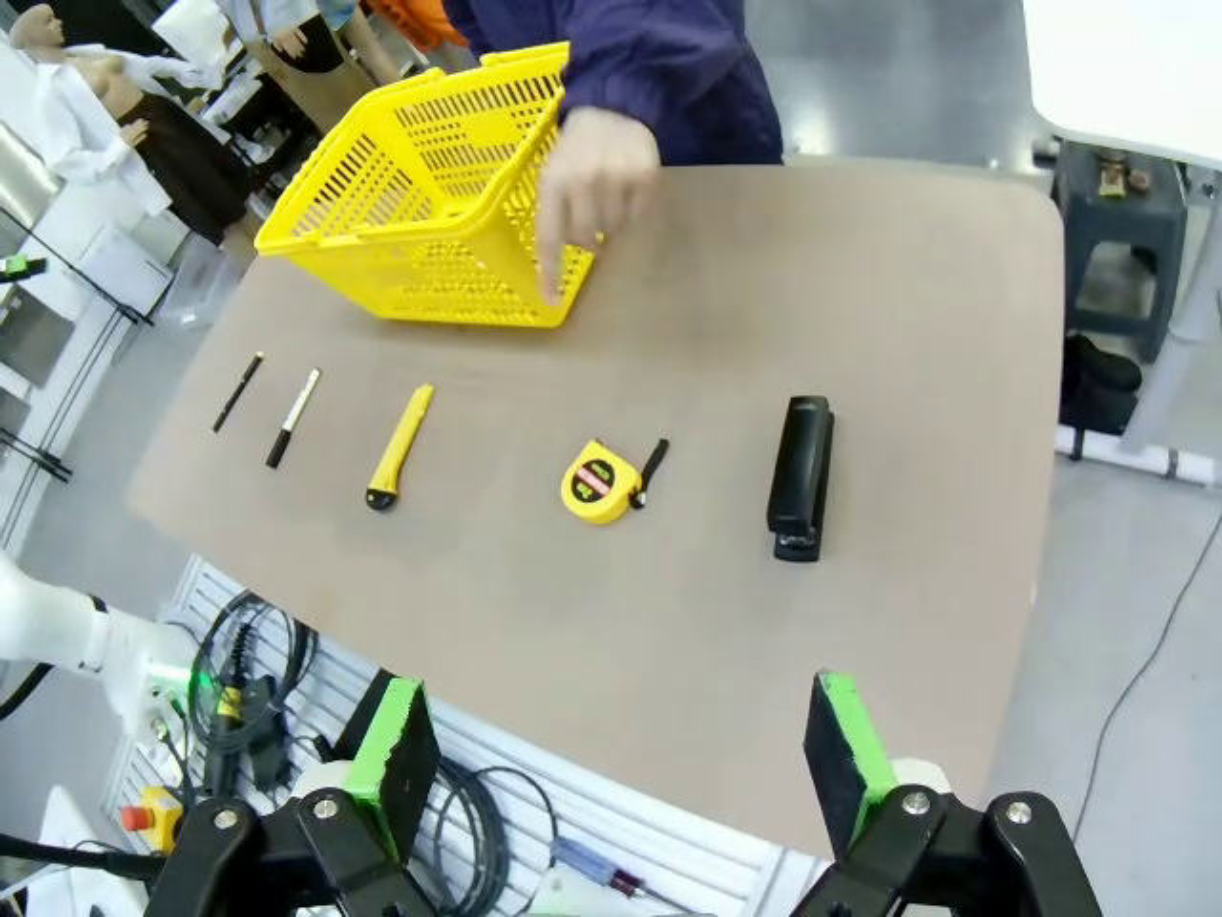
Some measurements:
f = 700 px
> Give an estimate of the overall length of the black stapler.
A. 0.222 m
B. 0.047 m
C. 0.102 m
C. 0.102 m
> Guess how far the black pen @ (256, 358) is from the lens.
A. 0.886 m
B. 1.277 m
A. 0.886 m
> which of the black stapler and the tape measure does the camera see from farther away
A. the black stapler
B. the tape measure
B. the tape measure
